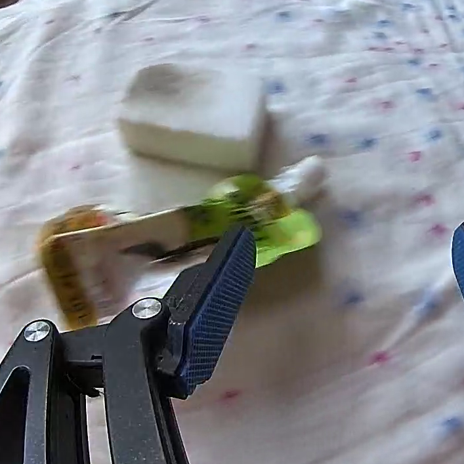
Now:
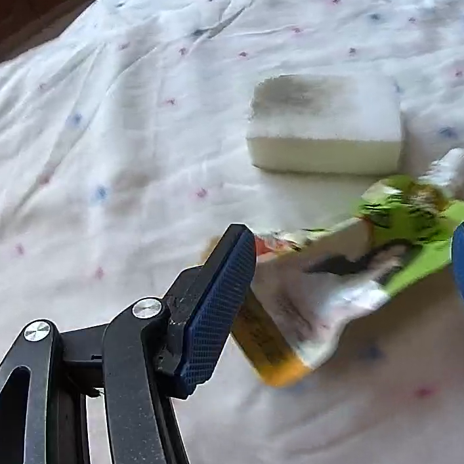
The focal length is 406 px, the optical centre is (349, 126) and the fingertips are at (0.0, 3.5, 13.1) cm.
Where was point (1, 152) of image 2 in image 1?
out of view
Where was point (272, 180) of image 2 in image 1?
[139, 164]
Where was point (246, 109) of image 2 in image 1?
[124, 92]
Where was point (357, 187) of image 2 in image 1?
[211, 181]
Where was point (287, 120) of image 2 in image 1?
[151, 107]
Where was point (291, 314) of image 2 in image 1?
[106, 288]
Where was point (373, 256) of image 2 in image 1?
[191, 250]
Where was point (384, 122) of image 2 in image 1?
[236, 120]
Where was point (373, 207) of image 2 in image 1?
[210, 202]
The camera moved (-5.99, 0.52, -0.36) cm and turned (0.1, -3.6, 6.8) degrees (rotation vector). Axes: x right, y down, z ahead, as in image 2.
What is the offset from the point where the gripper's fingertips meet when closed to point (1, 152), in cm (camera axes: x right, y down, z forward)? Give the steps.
Same point in image 1: out of view, so can't triangulate
Depth by eye ≈ 21.1 cm
Right of the camera ≈ -25.0 cm
Down from the camera ≈ 1.9 cm
Offset = (right, down, depth) - fingertips = (-25.0, 1.9, 21.1) - (0.0, 3.5, 13.1) = (-25.0, -1.6, 8.0) cm
Between the fingers? no
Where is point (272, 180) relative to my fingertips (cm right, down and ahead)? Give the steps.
Same point in image 1: (139, 164)
Lens distortion: too large to triangulate
Depth by eye ≈ 21.1 cm
Right of the camera = (x - centre x) * depth / focal length = (272 - 349) * 21.1 / 406 = -4.0 cm
Down from the camera = (y - centre y) * depth / focal length = (180 - 126) * 21.1 / 406 = 2.8 cm
Offset = (right, down, depth) - fingertips = (-4.0, 2.8, 21.1) - (0.0, 3.5, 13.1) = (-4.0, -0.7, 8.0) cm
Between the fingers? no
